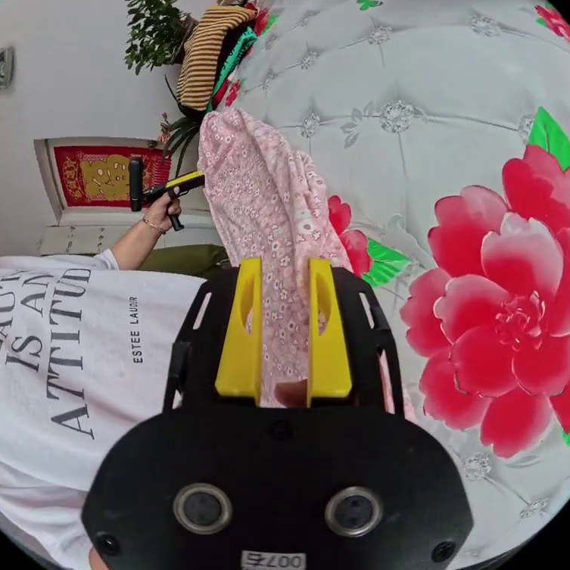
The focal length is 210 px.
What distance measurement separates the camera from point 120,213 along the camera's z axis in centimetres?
177.8

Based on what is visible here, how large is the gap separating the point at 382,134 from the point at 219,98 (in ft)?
1.861

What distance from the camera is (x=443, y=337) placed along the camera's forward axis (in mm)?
132

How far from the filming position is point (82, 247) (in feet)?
4.890

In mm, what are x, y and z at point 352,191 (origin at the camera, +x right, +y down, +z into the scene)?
(66, -90, 188)

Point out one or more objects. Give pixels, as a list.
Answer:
- pants (264, 197)

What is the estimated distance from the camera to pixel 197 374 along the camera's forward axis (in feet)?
0.213

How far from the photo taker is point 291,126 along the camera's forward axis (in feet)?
0.815

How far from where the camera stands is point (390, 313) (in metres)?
0.170

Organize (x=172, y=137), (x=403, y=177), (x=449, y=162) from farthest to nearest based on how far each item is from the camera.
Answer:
(x=172, y=137) → (x=403, y=177) → (x=449, y=162)

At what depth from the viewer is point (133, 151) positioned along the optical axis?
1.314 meters

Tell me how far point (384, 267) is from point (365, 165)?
97 millimetres

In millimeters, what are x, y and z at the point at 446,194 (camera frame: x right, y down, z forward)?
(119, -62, 121)

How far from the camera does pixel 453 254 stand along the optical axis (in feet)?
0.405

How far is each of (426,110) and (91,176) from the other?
95.54 inches

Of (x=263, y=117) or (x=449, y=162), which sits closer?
(x=449, y=162)

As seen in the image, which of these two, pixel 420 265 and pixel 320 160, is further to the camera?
pixel 320 160

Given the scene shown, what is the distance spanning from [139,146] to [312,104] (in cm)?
190.5
